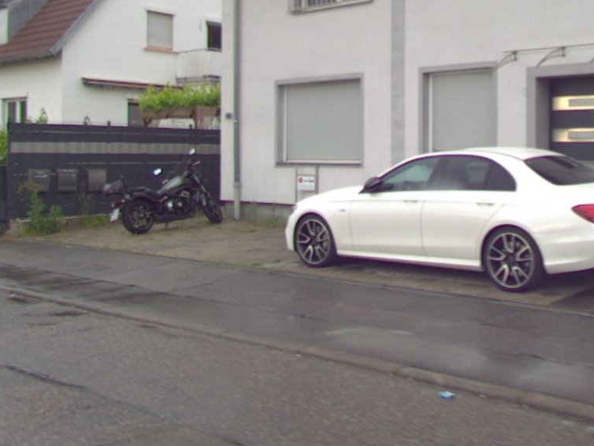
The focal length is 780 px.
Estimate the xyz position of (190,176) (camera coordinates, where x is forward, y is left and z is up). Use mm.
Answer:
(15058, 1955, 864)

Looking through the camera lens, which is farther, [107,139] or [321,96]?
[107,139]

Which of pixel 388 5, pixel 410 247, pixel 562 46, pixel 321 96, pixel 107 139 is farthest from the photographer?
pixel 107 139

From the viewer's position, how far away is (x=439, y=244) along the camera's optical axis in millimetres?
8533

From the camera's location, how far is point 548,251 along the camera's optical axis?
24.6 feet

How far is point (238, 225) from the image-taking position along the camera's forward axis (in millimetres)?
14165

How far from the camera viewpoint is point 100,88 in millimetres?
23166

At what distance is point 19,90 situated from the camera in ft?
78.5

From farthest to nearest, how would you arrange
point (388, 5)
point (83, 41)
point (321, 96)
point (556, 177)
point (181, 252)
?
1. point (83, 41)
2. point (321, 96)
3. point (388, 5)
4. point (181, 252)
5. point (556, 177)

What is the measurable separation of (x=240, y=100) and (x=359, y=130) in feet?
10.3

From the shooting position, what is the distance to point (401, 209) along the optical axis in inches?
349

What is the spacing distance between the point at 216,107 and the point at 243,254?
339 inches

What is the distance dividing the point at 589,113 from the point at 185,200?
7.64m

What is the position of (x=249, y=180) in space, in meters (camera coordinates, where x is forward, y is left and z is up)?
(15.68, 0.91, 0.81)

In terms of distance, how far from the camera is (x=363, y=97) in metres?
13.3

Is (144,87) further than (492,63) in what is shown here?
Yes

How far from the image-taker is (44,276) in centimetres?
1565

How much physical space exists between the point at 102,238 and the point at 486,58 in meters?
7.00

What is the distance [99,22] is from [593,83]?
16.4 meters

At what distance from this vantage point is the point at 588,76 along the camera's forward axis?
1059 centimetres

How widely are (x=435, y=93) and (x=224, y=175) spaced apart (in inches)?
283

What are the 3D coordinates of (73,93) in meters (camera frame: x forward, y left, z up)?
(22.62, 6.18, 3.56)
